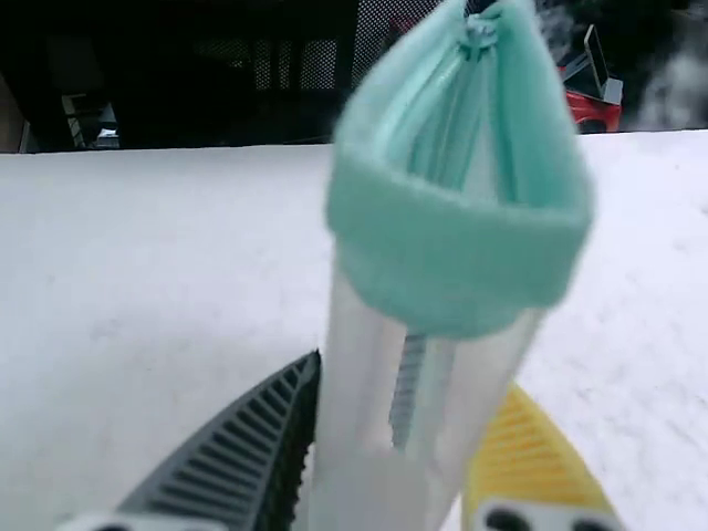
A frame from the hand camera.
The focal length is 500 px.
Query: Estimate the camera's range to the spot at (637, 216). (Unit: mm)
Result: 494 mm
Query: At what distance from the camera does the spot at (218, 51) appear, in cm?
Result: 56.1 cm
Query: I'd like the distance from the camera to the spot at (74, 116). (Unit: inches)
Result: 67.0 in
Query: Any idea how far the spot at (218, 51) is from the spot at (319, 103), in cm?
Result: 13.4 cm
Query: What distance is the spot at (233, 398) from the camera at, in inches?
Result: 11.7 in
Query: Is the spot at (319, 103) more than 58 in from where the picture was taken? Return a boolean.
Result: False
